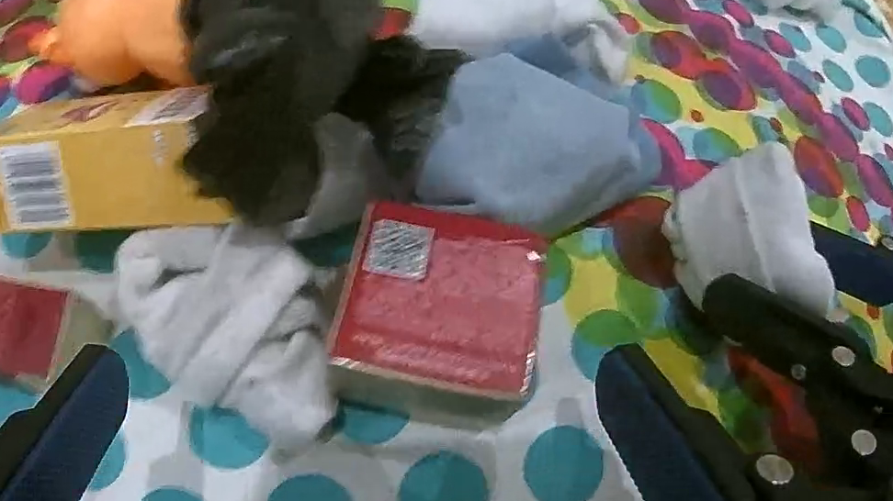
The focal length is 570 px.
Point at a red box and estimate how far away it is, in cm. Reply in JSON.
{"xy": [439, 303], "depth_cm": 12.3}
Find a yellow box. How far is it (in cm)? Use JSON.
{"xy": [97, 162], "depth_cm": 14.4}
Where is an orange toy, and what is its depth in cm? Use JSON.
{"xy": [118, 29], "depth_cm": 18.9}
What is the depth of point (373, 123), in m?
0.135
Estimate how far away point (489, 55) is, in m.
0.181
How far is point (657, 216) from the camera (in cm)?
18.6
